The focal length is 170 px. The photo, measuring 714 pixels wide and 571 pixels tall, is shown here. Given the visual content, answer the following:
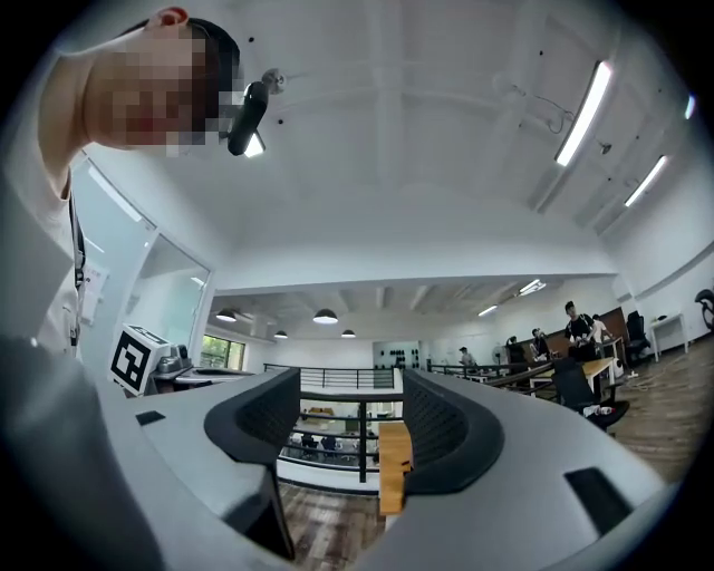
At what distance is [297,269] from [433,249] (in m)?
1.778

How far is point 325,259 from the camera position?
213.4 cm

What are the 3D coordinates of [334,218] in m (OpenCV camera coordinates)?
(-0.347, -1.016, 2.423)

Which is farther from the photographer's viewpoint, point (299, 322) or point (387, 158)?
point (299, 322)

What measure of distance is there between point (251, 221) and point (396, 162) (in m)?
2.668

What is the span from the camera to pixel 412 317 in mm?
7872

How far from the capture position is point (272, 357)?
24.357 feet

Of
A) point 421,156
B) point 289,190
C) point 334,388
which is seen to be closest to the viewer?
point 421,156

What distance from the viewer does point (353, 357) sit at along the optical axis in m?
7.347

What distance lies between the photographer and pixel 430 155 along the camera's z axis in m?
2.040

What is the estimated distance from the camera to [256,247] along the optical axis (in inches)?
94.96

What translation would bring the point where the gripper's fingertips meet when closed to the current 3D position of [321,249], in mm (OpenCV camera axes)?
(-467, -540, 2100)

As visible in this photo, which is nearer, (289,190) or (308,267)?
(308,267)

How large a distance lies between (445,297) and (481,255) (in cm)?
491.0

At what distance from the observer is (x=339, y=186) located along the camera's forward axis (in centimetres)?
258.0

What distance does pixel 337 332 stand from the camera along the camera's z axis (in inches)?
306.30

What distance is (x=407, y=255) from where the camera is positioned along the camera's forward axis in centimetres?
202.7

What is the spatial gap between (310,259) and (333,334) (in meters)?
6.216

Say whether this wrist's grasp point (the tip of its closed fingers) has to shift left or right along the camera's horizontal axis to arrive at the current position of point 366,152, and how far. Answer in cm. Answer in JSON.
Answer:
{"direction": "right", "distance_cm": 13.9}

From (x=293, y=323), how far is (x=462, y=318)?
8.353 m

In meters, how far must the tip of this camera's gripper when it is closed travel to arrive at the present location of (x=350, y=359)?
7.928

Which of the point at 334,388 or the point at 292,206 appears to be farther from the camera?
the point at 334,388

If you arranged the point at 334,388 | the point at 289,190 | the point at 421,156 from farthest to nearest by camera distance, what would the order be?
the point at 334,388, the point at 289,190, the point at 421,156

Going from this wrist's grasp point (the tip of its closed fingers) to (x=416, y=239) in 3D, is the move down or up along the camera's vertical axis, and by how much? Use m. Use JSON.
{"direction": "up", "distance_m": 0.666}

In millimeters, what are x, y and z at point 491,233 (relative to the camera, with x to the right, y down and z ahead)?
(1998, -775, 2072)

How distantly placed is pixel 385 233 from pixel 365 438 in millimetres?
2364

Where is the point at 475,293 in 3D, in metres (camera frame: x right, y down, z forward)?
(4.730, 0.331, 5.937)
